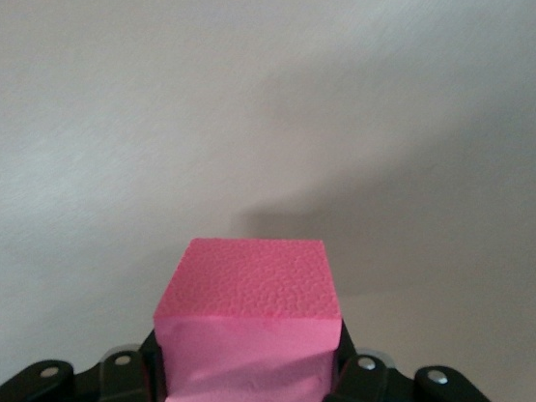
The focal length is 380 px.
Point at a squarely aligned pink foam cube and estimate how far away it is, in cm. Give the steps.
Position in the image: (247, 315)
Edge pixels: (155, 331), (340, 331)
Size in pixels = 340 - 155 = 185 px
Actual size ≈ 5.9 cm
Depth = focal length × actual size / size in pixels = 380 × 5.9 / 185 = 12.1 cm
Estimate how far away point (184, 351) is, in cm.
12.0
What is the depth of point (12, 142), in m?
0.204
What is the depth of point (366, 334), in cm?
23.6
